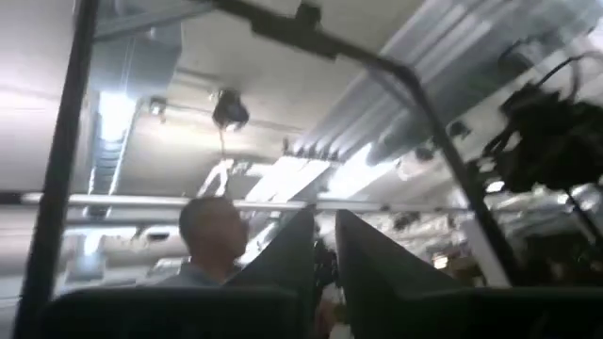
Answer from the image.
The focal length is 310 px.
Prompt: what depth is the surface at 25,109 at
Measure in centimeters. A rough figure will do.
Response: ~201 cm.

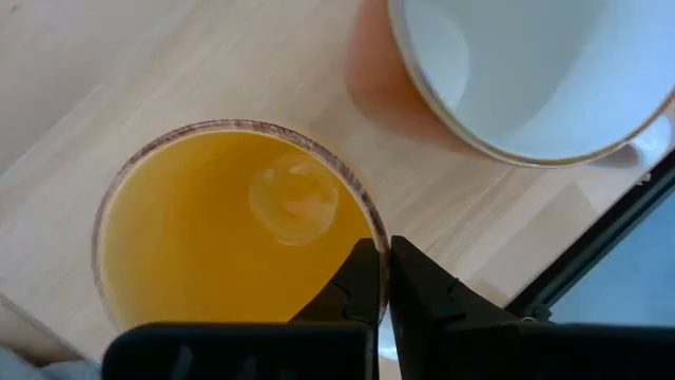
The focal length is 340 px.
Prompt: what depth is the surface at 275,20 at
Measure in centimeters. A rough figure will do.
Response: ~20 cm.

